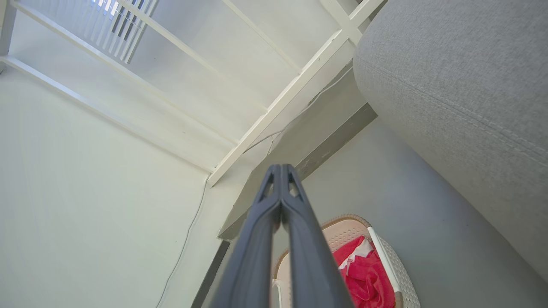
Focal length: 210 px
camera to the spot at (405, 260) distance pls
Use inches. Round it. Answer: 16
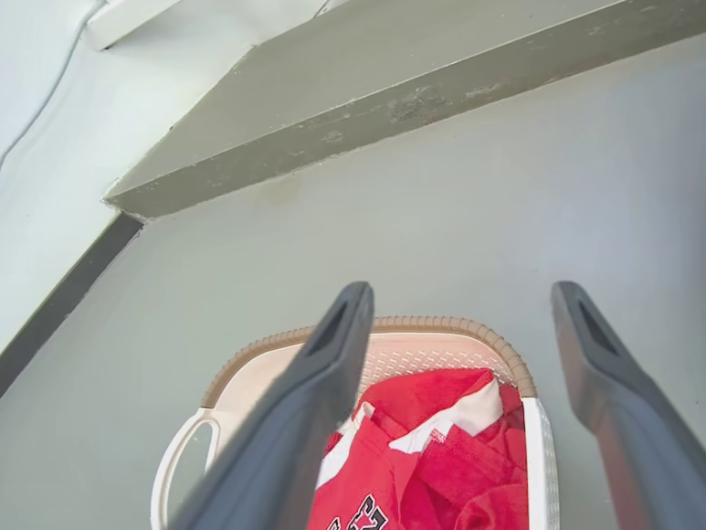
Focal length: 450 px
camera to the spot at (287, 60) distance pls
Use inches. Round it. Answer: 29
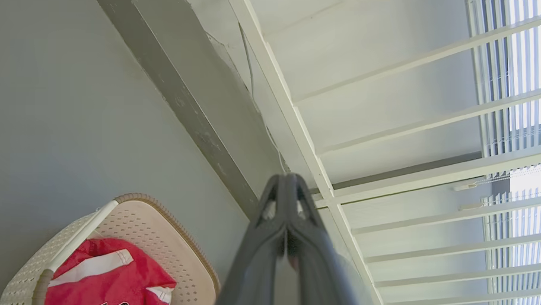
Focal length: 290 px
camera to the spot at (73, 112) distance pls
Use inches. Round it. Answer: 20
